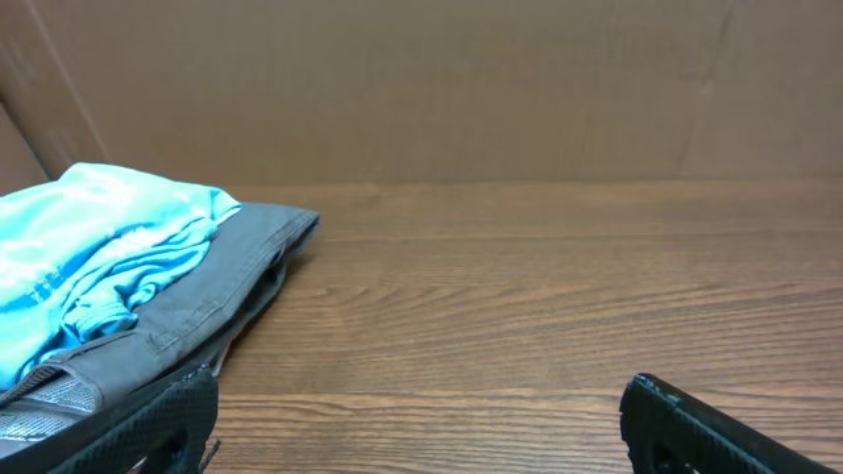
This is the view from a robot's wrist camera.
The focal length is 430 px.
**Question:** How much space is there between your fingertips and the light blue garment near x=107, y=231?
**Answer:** approximately 315 mm

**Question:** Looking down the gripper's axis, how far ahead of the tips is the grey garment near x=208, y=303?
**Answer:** approximately 174 mm

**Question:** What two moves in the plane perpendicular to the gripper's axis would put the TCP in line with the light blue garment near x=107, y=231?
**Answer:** 230 mm left, then 59 mm down

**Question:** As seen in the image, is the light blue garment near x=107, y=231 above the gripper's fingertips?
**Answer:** yes

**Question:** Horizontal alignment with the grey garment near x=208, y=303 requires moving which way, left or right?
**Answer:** left

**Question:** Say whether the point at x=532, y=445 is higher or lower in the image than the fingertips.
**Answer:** lower

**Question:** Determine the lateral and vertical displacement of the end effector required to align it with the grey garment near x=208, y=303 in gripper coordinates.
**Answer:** 148 mm left, then 98 mm down

